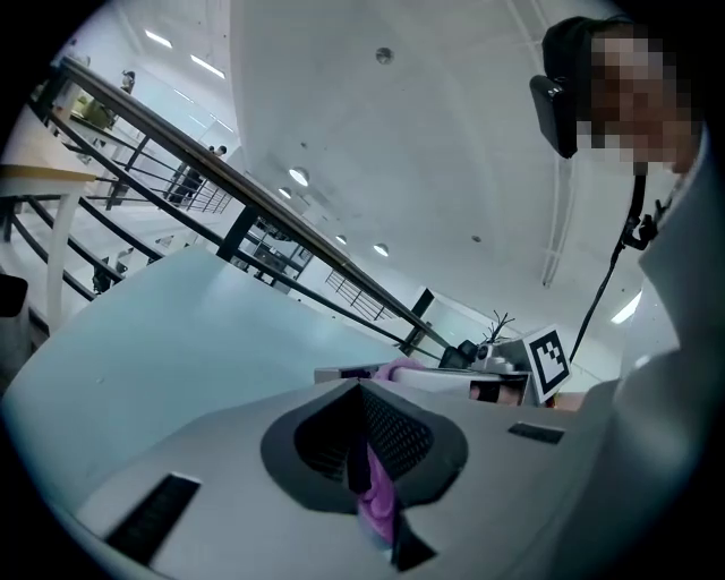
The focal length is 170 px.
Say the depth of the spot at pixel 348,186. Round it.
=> Estimated at 3.7 m.
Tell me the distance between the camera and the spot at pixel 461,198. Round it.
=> I'd say 2.4 m.
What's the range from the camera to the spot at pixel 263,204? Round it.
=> The spot at pixel 263,204 sits about 0.5 m away.
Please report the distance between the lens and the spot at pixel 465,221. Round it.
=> Looks like 2.7 m.
